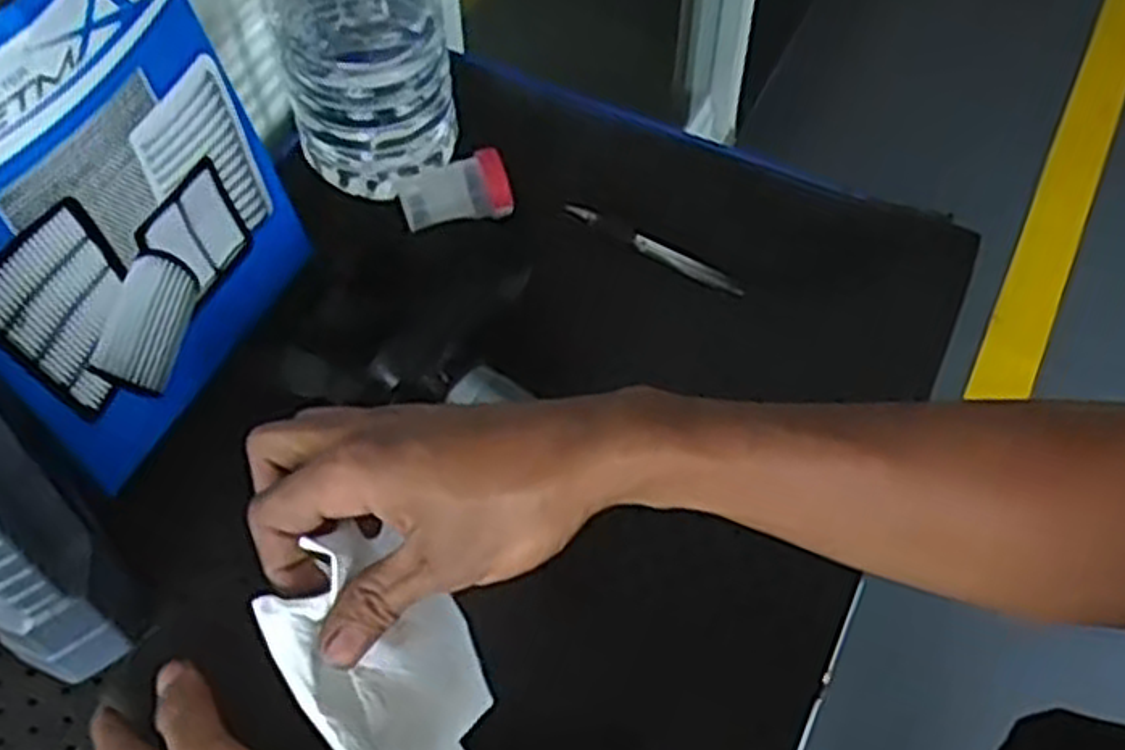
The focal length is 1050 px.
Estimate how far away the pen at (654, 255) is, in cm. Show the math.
Edge pixels: (564, 205), (741, 294)
Real size across the line of sight ≈ 12.9 cm
Size in pixels = √((741 - 564)² + (294 - 205)²) = 198 px
Depth = focal length · real size / size in pixels = 1050 · 12.9 / 198 = 68.4 cm
